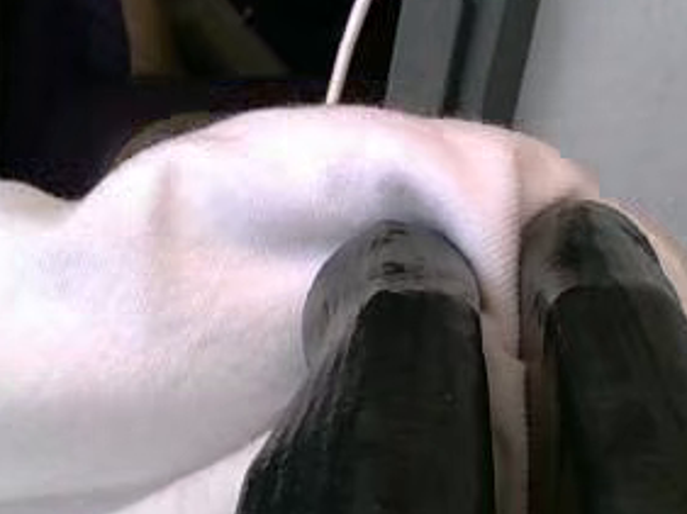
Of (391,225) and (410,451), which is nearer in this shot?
(410,451)

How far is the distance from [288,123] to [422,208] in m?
0.020

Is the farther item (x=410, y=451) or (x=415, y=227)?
(x=415, y=227)

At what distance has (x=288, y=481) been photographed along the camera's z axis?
64 mm

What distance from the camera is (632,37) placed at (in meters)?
0.665

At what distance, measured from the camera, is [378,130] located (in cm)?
9.7

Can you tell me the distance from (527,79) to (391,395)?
25.99 inches

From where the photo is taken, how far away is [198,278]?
0.099 meters

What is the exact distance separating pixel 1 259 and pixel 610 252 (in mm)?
62

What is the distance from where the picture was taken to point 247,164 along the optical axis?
0.325 ft

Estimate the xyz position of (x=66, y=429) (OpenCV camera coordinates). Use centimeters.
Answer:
(-2.7, 1.7, 10.0)

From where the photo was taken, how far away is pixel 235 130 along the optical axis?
0.105 meters

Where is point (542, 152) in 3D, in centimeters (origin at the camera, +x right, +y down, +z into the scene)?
(2.0, -1.0, 9.6)

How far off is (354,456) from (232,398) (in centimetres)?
3.8

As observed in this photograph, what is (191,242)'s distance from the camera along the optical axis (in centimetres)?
10.0

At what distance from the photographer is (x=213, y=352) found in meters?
0.098

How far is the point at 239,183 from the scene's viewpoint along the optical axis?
99 mm

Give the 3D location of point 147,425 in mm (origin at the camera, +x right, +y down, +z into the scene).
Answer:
(-19, 16, 99)
